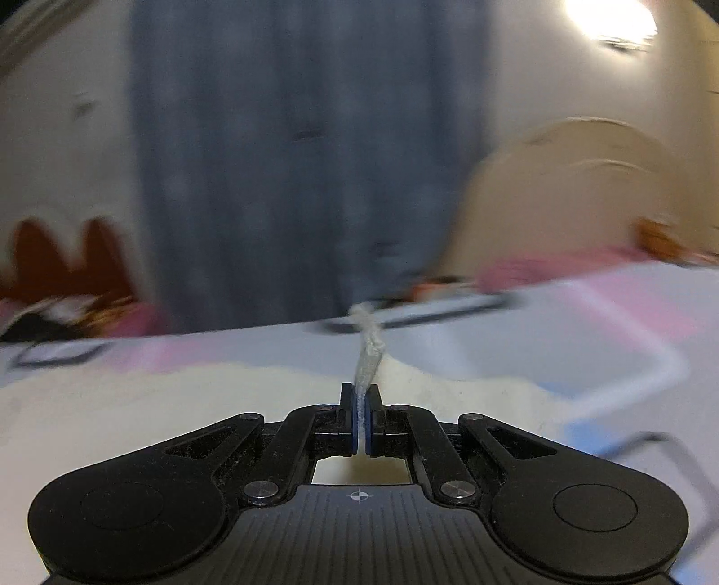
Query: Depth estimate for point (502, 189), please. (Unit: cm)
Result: 111.7 cm
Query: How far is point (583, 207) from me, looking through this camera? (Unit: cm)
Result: 113.2 cm
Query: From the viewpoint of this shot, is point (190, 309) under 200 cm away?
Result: yes
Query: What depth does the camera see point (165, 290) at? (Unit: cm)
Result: 118.1 cm
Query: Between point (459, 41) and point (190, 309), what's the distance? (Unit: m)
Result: 1.379 m
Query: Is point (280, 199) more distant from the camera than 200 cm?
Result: no
